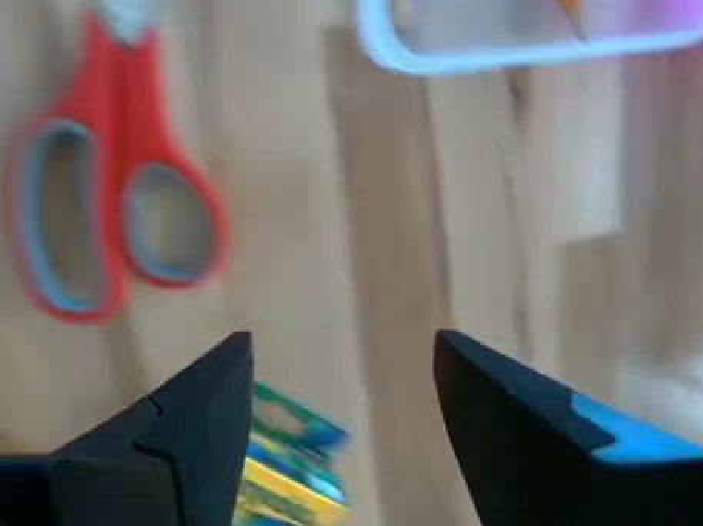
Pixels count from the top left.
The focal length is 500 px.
Query: Advance the TCP 11 cm along its approach direction: would it remain short of the red-handled scissors at (x=105, y=116)?
Result: no
Query: Does the end effector have to travel left to line up with the red-handled scissors at (x=105, y=116)?
Result: yes
